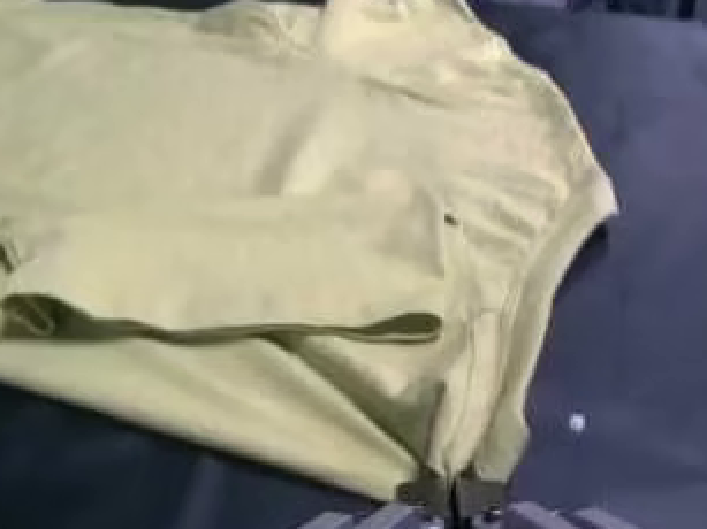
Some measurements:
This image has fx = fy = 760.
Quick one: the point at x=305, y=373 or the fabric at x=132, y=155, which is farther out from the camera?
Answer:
fabric at x=132, y=155
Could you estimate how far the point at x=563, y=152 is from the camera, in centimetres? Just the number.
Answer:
37.1
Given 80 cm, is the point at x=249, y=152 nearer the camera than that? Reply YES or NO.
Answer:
YES
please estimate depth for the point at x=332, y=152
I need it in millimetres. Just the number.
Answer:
382
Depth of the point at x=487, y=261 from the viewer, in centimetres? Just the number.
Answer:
31.3
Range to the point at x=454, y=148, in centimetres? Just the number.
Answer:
38.2
